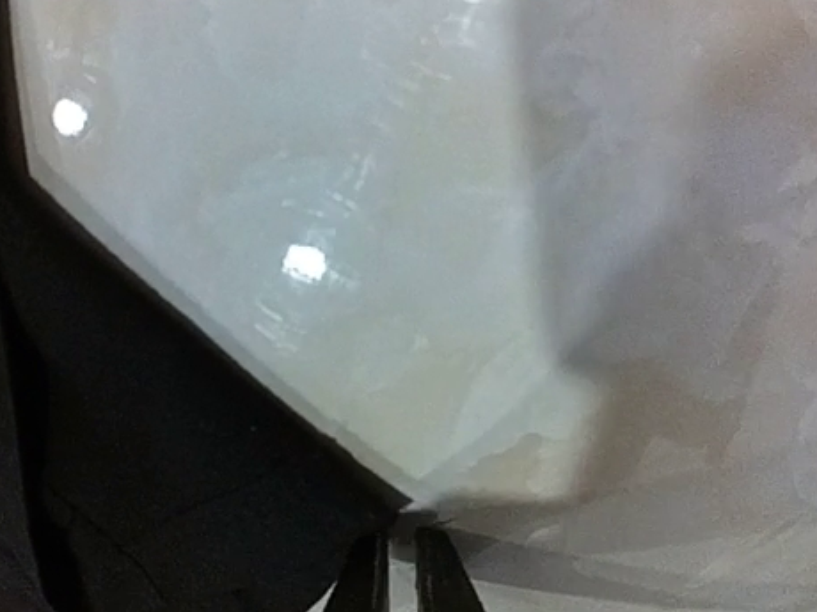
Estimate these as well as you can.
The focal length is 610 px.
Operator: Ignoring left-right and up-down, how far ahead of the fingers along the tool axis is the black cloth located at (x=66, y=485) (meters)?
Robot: That'd be 0.019 m.
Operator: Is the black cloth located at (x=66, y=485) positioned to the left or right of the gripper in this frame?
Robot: left
